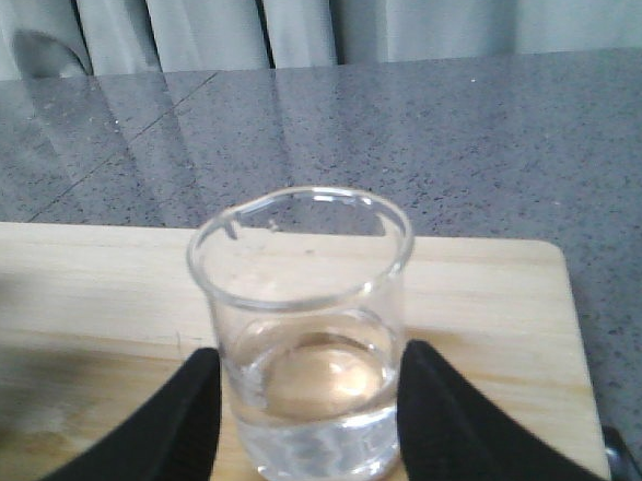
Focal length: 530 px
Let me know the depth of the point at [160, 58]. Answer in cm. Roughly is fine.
55 centimeters.
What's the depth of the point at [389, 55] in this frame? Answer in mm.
Roughly 487 millimeters.
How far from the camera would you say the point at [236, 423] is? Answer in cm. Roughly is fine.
It's 13 centimeters away.
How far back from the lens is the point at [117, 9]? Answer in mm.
Looks like 523 millimeters.
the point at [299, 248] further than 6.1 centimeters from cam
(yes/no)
yes
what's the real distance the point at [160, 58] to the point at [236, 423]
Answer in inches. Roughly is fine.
Looks like 20 inches.
